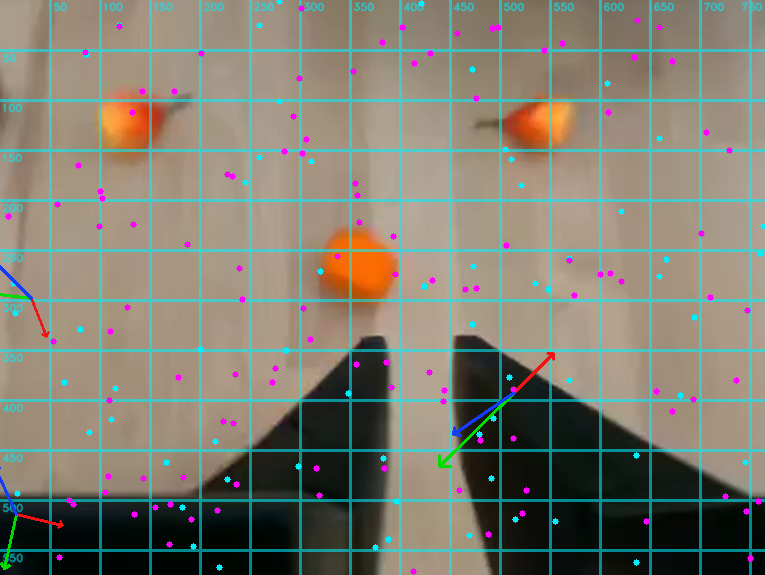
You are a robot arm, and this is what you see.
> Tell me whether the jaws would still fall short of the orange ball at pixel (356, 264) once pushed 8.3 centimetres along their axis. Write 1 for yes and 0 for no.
1
